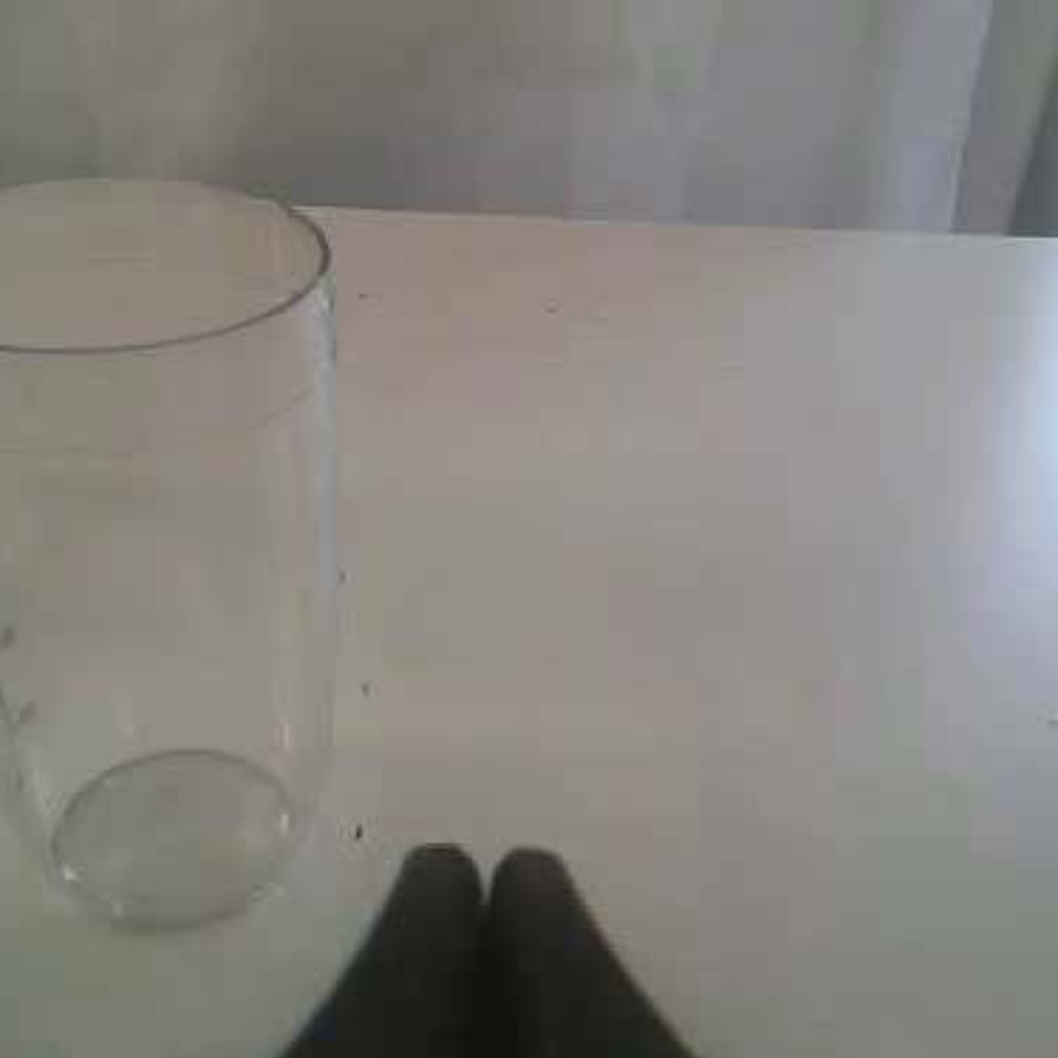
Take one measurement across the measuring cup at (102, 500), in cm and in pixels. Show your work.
True span ≈ 16.6 cm
Opposite edges: (89, 184), (120, 922)
Apparent span = √((120 - 89)² + (922 - 184)²) = 739 px
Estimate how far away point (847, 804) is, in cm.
37.8
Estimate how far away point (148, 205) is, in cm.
29.9
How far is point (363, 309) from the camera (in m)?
0.636
